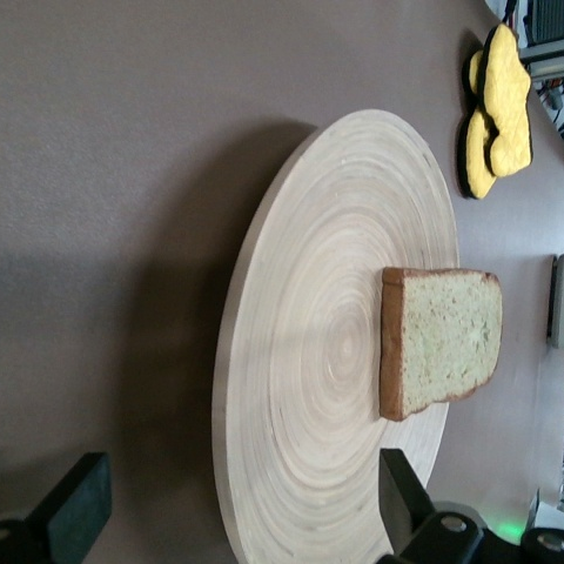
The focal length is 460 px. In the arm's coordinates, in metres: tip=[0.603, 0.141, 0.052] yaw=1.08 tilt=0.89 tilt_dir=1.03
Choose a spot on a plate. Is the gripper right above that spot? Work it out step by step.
Plate: pixel (296, 388)
Spot straight below the gripper: (207, 443)
Gap right in the picture ~ 0.092 m
Gap up in the picture ~ -0.010 m (measured in the arm's xy plane; from this camera angle, the point appears above the landing spot)
Picture right, in the arm's axes = (cos(yaw), sin(yaw)) = (cos(1.08), sin(1.08)) = (0.471, 0.882)
Picture up, in the arm's axes = (-sin(yaw), cos(yaw)) = (-0.882, 0.471)
Move = gap right * picture right + gap up * picture up = 0.092 * (0.471, 0.882) + (-0.010) * (-0.882, 0.471) = (0.052, 0.076) m
Goal = tip + move = (0.603, 0.141) + (0.052, 0.076) = (0.655, 0.217) m
Distance to move = sqrt(0.052**2 + 0.076**2) = 0.092 m
Lined up (within 0.02 m)? 0.092 >= 0.02, so no
